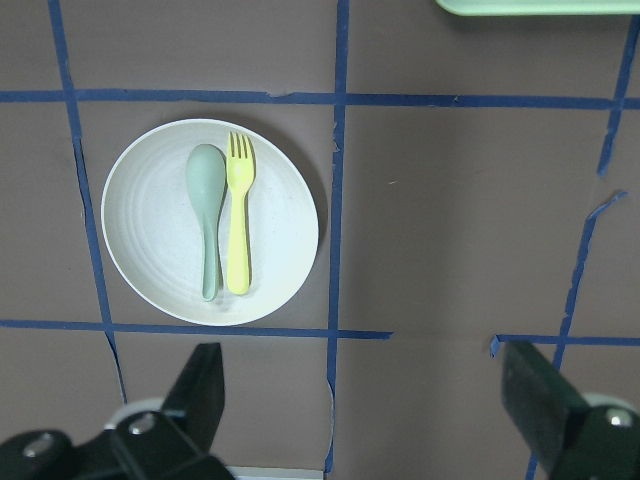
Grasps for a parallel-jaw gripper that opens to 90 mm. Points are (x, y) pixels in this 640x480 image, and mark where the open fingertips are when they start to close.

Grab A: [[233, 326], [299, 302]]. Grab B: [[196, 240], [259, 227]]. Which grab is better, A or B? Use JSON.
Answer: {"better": "B", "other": "slips"}

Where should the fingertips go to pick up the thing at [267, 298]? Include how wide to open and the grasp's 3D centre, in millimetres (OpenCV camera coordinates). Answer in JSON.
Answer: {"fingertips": [[192, 240], [263, 216]], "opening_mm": 74, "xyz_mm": [-95, -9, 444]}

